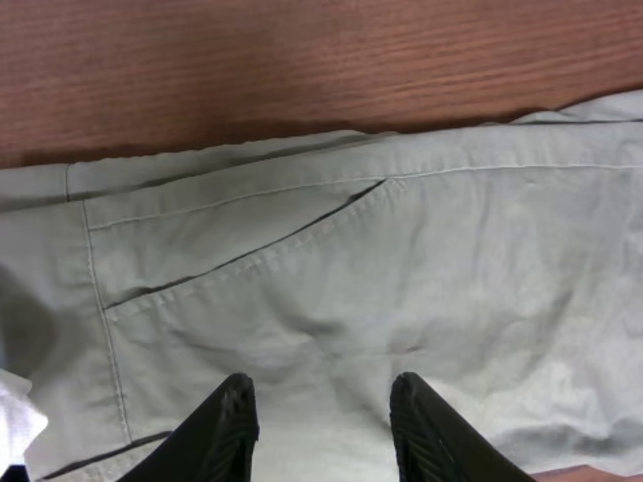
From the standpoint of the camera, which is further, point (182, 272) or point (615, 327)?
point (615, 327)

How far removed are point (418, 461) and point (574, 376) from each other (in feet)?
0.71

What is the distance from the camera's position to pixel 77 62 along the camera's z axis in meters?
0.25

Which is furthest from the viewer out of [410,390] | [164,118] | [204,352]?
[164,118]

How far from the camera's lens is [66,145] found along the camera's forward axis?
242mm

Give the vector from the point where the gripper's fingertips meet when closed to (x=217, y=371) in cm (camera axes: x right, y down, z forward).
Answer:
(-5.4, 3.5, 13.4)

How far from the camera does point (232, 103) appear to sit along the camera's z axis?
0.838 ft

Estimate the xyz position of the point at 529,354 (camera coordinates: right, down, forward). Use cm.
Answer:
(11.9, 6.4, 24.6)

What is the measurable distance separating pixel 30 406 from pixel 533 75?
0.31 m

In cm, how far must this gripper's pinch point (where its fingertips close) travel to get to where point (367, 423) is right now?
15.3

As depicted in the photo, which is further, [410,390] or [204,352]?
[204,352]

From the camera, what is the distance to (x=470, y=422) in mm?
240

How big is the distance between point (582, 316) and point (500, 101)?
0.14 m

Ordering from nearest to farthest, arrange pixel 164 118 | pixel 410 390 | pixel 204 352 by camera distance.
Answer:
1. pixel 410 390
2. pixel 204 352
3. pixel 164 118

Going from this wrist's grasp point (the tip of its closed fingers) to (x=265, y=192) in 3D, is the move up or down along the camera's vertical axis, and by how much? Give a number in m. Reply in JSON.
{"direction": "up", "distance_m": 0.061}

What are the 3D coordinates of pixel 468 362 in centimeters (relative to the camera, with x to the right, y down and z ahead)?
(8.3, 6.8, 24.4)

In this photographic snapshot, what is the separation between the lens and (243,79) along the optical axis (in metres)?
0.26

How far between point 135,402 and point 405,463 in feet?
0.59

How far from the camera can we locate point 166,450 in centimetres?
6.2

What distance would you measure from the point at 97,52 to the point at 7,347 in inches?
6.56

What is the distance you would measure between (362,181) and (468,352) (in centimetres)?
11.4

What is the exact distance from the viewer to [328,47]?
0.872 feet

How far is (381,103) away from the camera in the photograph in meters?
0.27

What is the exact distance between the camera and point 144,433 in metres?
0.22

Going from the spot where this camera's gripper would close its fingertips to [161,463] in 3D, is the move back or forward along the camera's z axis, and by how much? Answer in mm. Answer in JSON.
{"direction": "back", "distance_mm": 37}

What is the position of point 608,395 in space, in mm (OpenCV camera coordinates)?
(166, 89, 247)

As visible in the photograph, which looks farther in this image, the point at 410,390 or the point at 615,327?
the point at 615,327
